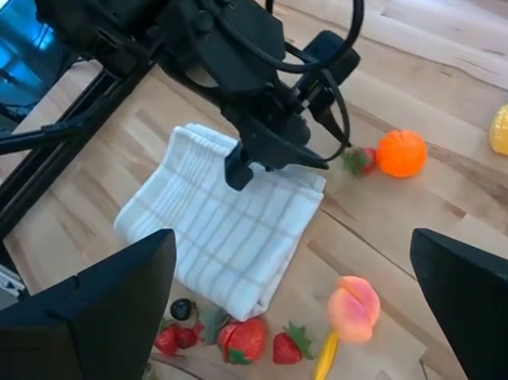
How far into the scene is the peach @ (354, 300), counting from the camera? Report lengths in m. 0.330 meters
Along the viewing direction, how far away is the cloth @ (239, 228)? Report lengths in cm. 41.0 centimeters
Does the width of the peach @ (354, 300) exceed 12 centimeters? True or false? false
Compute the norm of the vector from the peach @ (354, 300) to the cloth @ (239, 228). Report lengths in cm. 15.1 centimeters
